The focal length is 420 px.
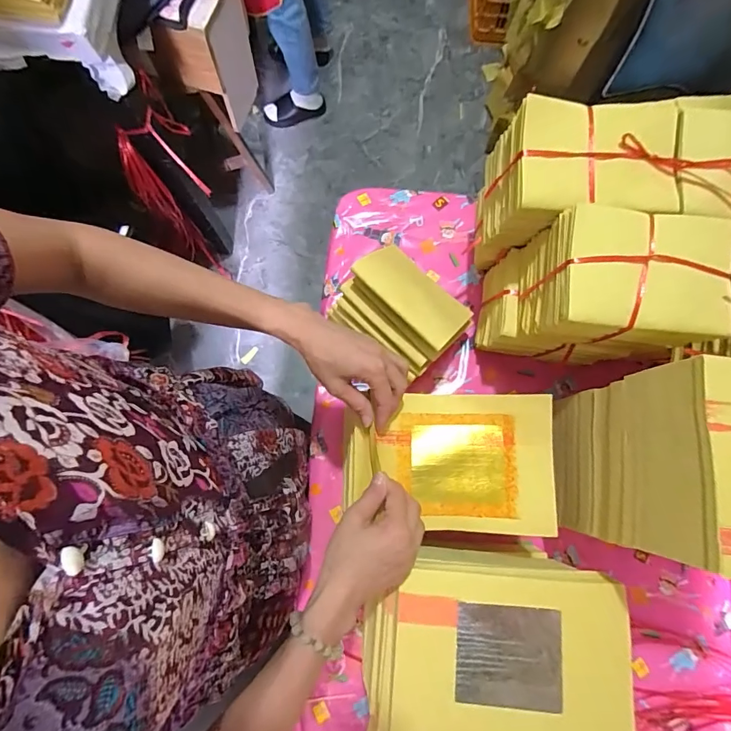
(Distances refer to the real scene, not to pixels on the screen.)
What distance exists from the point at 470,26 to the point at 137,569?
1953 millimetres

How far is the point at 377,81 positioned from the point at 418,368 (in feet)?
4.878

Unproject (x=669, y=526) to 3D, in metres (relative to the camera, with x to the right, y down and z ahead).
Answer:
(0.250, 0.133, 0.349)

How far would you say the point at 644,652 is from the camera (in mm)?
590

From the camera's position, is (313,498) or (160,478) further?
(313,498)

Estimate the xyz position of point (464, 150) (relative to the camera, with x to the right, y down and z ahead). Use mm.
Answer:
(356, -776, 1529)

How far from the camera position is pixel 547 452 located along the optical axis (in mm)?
477

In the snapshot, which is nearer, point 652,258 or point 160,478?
point 160,478

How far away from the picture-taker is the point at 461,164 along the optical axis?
153.0cm

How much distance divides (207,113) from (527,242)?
1316 mm

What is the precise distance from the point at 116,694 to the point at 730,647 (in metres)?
0.762

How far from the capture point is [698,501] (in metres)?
0.327

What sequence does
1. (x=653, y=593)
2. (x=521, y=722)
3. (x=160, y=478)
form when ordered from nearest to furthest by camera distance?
(x=160, y=478)
(x=521, y=722)
(x=653, y=593)

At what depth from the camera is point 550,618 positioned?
42.3 centimetres

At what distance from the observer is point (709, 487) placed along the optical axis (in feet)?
1.051

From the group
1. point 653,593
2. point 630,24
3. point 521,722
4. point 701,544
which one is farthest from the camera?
point 630,24

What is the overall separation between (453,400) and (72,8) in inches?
32.94

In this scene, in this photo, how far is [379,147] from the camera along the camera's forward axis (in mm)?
1553

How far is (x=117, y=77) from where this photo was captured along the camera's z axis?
2.488 feet

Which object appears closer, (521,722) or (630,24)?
(521,722)

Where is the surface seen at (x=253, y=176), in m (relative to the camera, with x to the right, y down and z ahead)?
(-0.389, -0.656, 1.471)

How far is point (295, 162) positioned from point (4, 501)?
1573 mm

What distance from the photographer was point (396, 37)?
157.7cm
